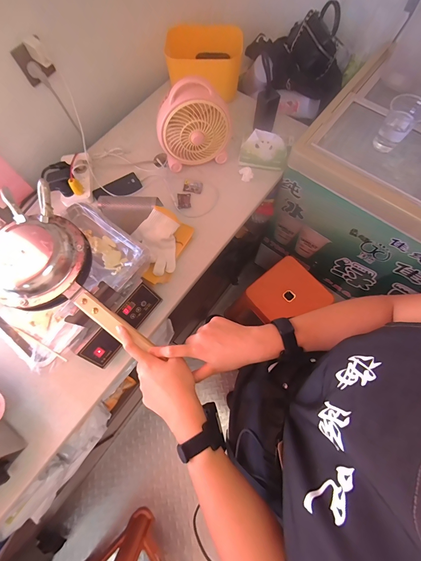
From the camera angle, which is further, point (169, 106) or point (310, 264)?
point (310, 264)

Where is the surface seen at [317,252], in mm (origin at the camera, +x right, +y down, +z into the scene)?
(428, -113, 1043)

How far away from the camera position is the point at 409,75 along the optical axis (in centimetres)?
81.6

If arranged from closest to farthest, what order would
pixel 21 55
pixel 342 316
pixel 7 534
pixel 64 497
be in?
1. pixel 342 316
2. pixel 21 55
3. pixel 7 534
4. pixel 64 497

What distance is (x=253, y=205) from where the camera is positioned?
32.86 inches

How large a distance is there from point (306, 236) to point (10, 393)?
40.97 inches

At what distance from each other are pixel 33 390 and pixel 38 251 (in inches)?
14.82

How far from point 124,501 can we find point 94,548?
0.672ft

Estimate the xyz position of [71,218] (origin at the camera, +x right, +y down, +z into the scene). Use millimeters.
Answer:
(-360, -162, 674)

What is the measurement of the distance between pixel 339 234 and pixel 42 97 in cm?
101.5

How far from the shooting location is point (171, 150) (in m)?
0.781

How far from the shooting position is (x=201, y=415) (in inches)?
14.53

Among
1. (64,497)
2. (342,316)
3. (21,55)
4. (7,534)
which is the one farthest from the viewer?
(64,497)

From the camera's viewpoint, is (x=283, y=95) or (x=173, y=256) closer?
(x=173, y=256)

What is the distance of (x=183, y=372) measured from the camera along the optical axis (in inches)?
15.90

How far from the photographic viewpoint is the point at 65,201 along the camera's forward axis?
795 millimetres

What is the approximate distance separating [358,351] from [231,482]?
232 mm

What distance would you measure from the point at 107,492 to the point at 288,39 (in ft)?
6.768

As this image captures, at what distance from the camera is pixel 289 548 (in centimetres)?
25.4

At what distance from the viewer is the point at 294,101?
0.887 meters

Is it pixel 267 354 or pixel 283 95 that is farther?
pixel 283 95

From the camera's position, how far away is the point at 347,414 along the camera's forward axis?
0.811 feet

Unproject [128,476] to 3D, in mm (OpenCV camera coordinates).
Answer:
(-385, 919, 1218)
